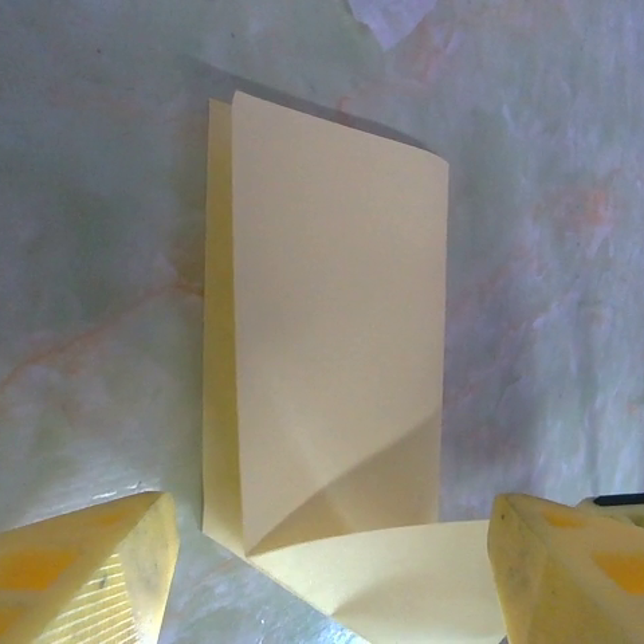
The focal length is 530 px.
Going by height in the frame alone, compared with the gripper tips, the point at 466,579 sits lower.
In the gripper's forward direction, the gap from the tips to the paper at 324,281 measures 6.4cm.
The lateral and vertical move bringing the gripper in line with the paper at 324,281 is 0.3cm to the left and 1.1cm up.
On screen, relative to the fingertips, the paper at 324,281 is higher.
